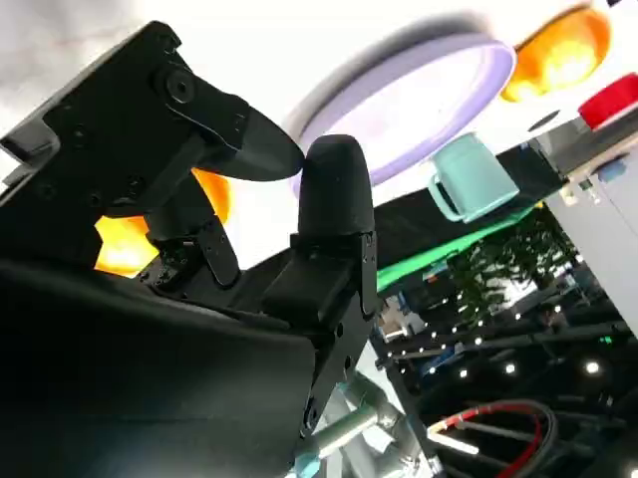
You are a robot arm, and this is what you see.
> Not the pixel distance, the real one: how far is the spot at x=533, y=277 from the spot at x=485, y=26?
about 407.4cm
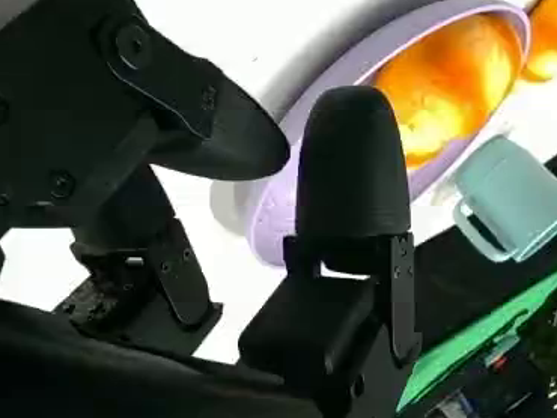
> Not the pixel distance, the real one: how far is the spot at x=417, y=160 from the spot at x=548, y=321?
about 379.2cm
